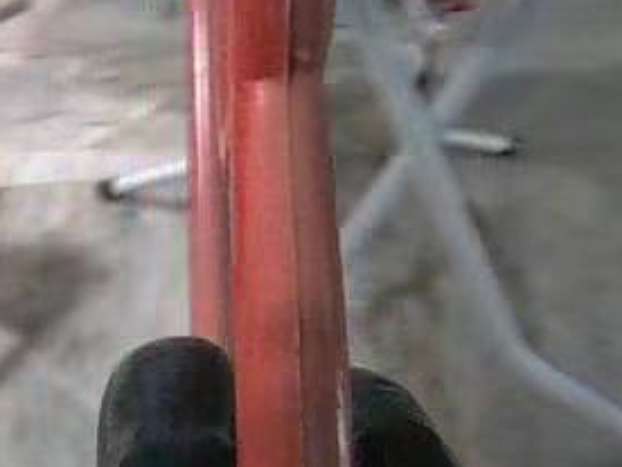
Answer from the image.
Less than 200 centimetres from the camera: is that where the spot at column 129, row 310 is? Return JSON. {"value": true}
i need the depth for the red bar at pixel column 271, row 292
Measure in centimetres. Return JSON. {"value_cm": 6.9}
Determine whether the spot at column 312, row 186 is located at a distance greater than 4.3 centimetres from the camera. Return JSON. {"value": true}
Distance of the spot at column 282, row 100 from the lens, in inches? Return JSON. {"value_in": 3.1}
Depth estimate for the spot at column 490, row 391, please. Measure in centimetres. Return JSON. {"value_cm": 104.9}
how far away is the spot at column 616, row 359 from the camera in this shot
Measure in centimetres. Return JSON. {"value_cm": 109.9}
